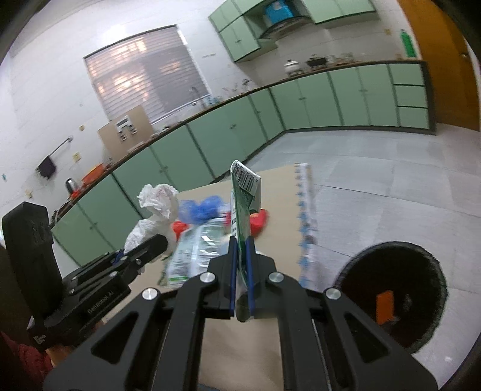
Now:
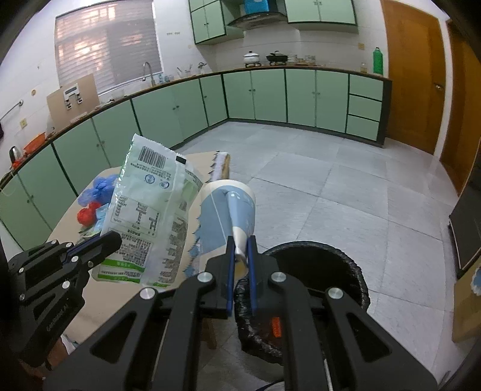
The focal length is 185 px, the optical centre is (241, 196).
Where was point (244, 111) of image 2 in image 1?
[299, 121]
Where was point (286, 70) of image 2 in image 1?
[329, 72]
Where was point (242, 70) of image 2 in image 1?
[287, 80]
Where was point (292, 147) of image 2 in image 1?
[353, 149]
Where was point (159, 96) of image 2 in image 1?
[214, 118]
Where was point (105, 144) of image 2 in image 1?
[167, 169]
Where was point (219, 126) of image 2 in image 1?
[277, 139]
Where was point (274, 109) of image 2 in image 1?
[328, 114]
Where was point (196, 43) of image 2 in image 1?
[234, 61]
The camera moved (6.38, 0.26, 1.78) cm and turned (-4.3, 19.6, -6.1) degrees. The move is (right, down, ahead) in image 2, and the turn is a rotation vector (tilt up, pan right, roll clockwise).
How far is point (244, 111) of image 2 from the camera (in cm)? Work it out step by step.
In image 1: (299, 121)
Lens distortion: too large to triangulate
Estimated depth ~ 227.5 cm
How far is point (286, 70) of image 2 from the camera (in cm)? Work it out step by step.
In image 1: (329, 72)
Lens distortion: too large to triangulate
Estimated depth ~ 161.4 cm
